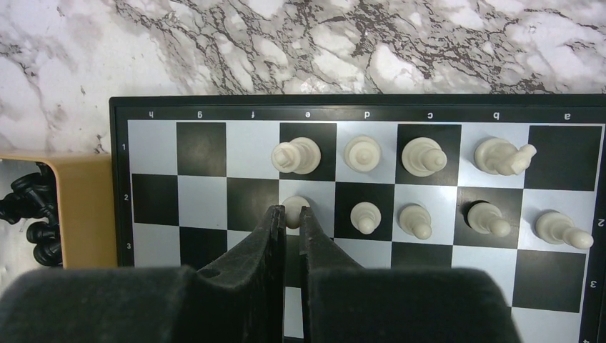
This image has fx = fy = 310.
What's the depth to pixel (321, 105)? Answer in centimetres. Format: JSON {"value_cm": 16.7}
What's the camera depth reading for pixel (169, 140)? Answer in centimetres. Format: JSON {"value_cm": 18.5}
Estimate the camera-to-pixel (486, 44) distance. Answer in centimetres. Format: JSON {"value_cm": 16.6}
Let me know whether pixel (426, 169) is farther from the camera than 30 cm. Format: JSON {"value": false}
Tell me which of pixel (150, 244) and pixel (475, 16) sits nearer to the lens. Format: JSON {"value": "pixel (475, 16)"}
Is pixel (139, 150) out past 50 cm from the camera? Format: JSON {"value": false}
